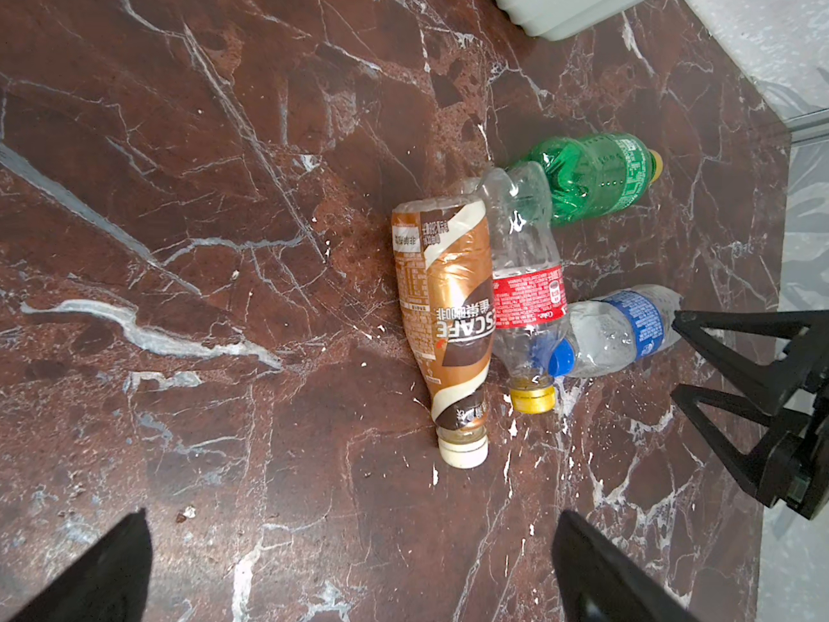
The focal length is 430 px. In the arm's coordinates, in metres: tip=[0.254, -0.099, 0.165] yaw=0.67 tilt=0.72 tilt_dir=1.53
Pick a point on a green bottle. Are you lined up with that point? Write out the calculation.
Green bottle: pixel (603, 170)
Where the gripper would land if it went straight down: (200, 411)
Gap right in the picture ≈ 0.268 m
Gap up in the picture ≈ 0.146 m
Picture right, in the arm's axes = (cos(yaw), sin(yaw)) = (cos(0.67), sin(0.67)) = (0.784, 0.621)
Picture up, in the arm's axes = (-sin(yaw), cos(yaw)) = (-0.621, 0.784)
Move = gap right × picture right + gap up × picture up = 0.268 × (0.784, 0.621) + 0.146 × (-0.621, 0.784) = (0.119, 0.281) m
Goal = tip + move = (0.254, -0.099) + (0.119, 0.281) = (0.373, 0.182) m
Distance to move = √(0.119² + 0.281²) = 0.305 m
Lined up (within 0.02 m)? 0.305 ≥ 0.02, so no
